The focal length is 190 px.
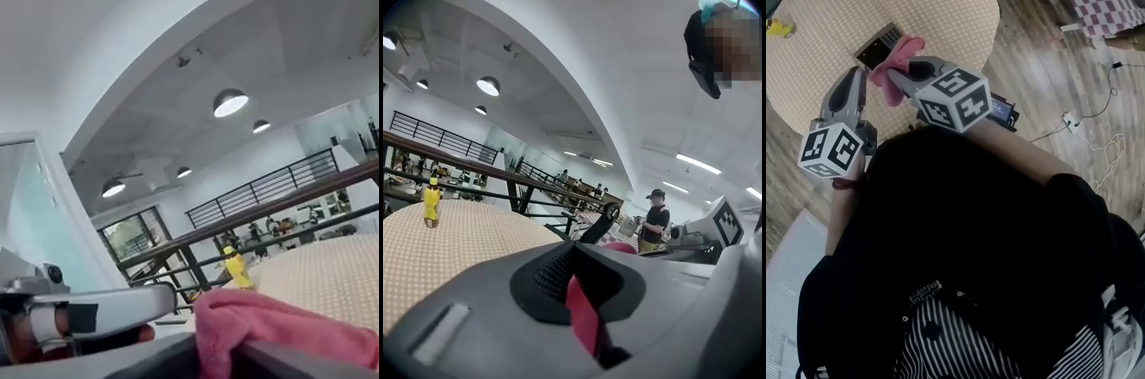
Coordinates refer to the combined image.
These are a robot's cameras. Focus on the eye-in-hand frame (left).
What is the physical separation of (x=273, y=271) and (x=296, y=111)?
6671mm

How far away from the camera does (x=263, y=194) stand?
6865mm

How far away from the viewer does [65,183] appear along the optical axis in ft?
5.586

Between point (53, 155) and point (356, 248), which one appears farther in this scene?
point (53, 155)

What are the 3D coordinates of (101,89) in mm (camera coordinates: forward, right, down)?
(1455, -685, -795)

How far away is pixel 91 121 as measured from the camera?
1653 mm

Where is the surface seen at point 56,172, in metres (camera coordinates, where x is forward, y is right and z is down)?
(1.684, -1.228, -0.210)

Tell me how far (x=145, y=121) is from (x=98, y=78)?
3.569 m

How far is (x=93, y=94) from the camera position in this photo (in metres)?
1.512

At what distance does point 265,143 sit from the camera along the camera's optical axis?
6.683 meters

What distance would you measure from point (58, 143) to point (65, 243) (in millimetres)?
991

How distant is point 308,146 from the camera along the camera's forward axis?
20.704 ft

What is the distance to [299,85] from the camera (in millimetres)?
5344

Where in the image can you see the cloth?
[267, 327]

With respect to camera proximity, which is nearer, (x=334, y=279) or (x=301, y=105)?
(x=334, y=279)

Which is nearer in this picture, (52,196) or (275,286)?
(275,286)

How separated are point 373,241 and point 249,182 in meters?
6.688

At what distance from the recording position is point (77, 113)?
165.2 centimetres
